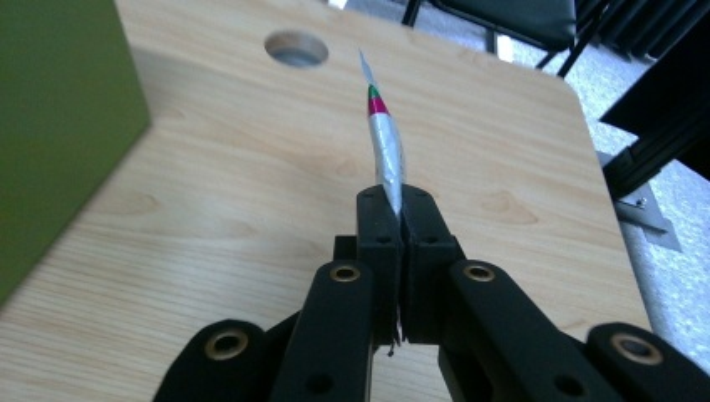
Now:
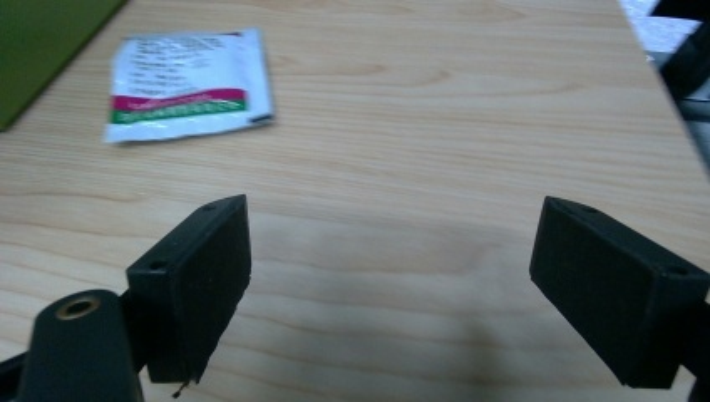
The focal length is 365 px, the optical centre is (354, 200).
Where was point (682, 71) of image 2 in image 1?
[619, 175]
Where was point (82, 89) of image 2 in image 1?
[87, 261]
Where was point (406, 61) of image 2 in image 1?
hidden
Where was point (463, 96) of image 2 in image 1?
hidden
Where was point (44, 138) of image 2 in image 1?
[35, 337]
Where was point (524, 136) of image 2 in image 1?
hidden
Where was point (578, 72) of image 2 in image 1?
[584, 304]
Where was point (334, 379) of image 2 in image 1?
out of view
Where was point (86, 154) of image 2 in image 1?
[86, 370]
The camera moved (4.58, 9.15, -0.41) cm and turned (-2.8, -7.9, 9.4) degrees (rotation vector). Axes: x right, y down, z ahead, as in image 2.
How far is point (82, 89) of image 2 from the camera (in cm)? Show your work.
Match in image 1: (87, 261)
Lens distortion: small
Corrected for the turn = (87, 261) rotated by (2.8, 7.9, -9.4) degrees = (170, 274)
Disparity in y = 274 − 89 = 185 px
Pixels from centre = 274 − 200 = 74 px
Depth = (focal length × move down − pixels from centre × move ahead) ÷ disparity = (365 × 9.15 − 74 × (-0.41)) ÷ 185 = (3339.75 − (-30.34)) ÷ 185 = 3370.09 ÷ 185 = 18.2 cm
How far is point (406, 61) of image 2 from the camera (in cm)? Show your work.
Match in image 1: hidden, so can't triangulate
Depth ≈ 19.3 cm
